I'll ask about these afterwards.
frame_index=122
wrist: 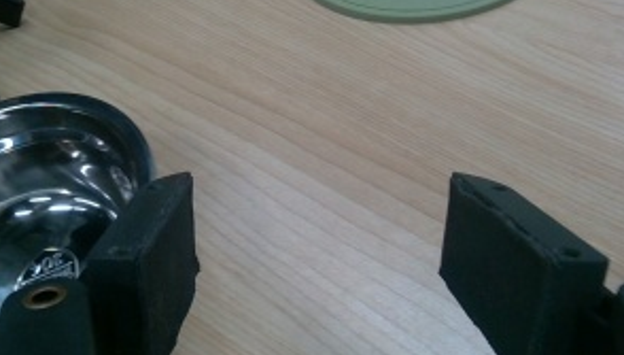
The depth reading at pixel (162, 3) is 30.0cm.
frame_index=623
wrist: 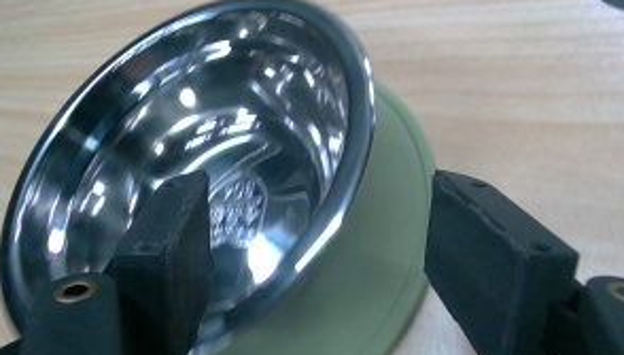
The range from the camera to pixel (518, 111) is 16.1cm.
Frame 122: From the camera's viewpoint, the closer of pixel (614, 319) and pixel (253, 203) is pixel (614, 319).
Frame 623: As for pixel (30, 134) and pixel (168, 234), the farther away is pixel (30, 134).
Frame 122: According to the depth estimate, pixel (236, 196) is 20.4cm from the camera.
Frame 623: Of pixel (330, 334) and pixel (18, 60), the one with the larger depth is pixel (18, 60).
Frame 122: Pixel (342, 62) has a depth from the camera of 24.4cm.
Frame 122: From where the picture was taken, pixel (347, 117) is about 22.2cm away.
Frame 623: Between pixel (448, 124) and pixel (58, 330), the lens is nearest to pixel (58, 330).
